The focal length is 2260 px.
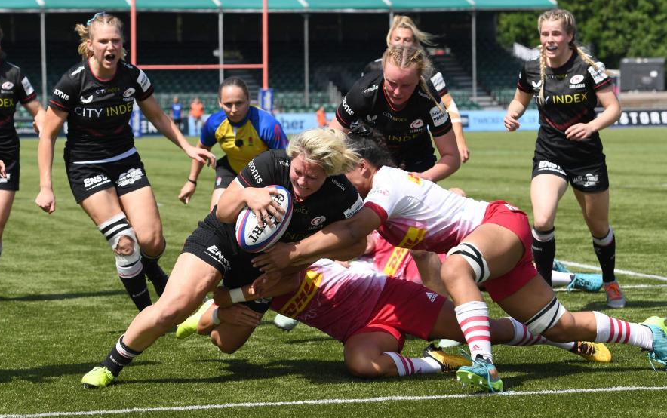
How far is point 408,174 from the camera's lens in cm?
1224

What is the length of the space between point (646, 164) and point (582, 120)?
31630mm

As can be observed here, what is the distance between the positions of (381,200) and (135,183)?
4.56 metres

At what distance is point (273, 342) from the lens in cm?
1486

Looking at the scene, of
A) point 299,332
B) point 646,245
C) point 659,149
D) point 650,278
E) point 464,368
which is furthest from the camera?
point 659,149

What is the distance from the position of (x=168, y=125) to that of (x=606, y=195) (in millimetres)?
3434

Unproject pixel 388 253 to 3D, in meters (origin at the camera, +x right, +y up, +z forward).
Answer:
(0.40, -0.32, 16.39)

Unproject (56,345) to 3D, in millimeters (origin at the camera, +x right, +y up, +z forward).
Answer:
(-1794, -888, 14634)

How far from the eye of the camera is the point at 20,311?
17540 mm

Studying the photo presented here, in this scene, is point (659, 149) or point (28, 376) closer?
point (28, 376)

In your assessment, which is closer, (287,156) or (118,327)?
(287,156)

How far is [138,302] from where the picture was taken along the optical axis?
15917 mm

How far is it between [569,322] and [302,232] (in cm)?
156

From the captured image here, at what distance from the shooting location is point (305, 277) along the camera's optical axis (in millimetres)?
12936

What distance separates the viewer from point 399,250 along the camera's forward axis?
16.4m

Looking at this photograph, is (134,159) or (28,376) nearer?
(28,376)

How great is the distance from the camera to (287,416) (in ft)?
34.7

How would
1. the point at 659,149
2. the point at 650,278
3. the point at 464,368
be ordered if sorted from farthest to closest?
the point at 659,149
the point at 650,278
the point at 464,368

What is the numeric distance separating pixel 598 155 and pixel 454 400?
21.1ft

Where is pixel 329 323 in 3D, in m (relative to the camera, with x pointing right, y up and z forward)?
(-0.02, -0.66, 13.08)

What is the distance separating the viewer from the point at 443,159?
15276 mm

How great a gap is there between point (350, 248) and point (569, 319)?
1.35m

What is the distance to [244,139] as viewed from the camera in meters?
17.9
